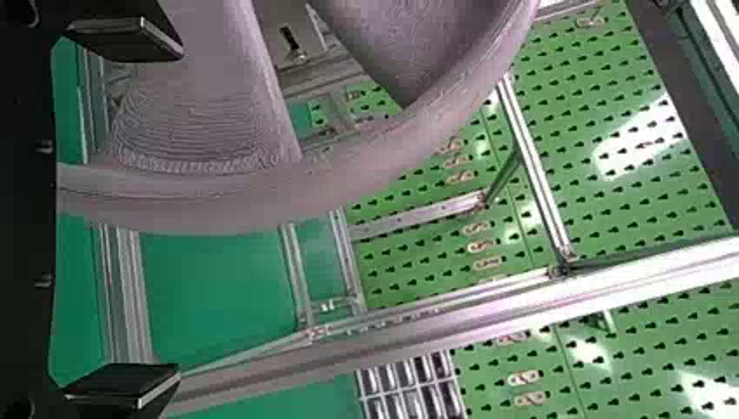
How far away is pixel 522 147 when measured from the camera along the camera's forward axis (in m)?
0.608

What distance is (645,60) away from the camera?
1059 mm

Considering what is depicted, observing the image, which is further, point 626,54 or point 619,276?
point 626,54

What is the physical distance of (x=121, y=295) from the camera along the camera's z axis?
0.254 meters

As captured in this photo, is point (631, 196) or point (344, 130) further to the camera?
point (631, 196)

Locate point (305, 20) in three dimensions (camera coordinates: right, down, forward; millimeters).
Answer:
(-42, -124, 240)

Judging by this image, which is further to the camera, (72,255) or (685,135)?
(685,135)

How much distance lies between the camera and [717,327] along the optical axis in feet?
2.978

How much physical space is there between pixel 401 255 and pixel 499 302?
841 mm

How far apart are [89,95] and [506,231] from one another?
3.128 ft

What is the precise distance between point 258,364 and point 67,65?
271mm

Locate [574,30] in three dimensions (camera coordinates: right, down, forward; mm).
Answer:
(600, -540, 1103)

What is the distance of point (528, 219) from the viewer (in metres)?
1.023

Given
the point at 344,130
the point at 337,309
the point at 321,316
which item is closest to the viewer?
the point at 344,130

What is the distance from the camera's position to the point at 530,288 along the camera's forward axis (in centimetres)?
22.5

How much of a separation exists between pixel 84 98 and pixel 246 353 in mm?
280

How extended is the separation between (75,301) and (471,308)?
248 millimetres

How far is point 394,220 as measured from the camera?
1047 mm

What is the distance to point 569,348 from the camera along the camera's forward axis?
948 millimetres

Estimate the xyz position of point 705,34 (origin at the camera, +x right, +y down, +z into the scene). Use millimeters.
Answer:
(203, -109, 227)

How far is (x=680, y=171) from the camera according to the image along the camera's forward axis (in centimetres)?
98.6

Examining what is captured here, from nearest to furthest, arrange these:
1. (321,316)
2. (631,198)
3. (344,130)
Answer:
(344,130)
(321,316)
(631,198)

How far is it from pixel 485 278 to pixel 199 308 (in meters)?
0.801
